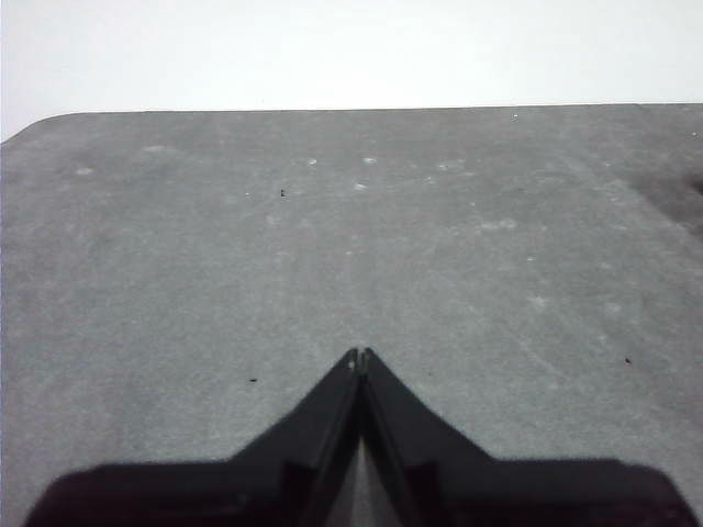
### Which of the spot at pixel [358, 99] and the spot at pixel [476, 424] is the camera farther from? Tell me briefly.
I'd go with the spot at pixel [358, 99].

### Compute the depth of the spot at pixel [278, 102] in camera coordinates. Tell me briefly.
I'd estimate 27.1 inches.

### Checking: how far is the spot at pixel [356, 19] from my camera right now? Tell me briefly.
Maybe 25.2 inches.

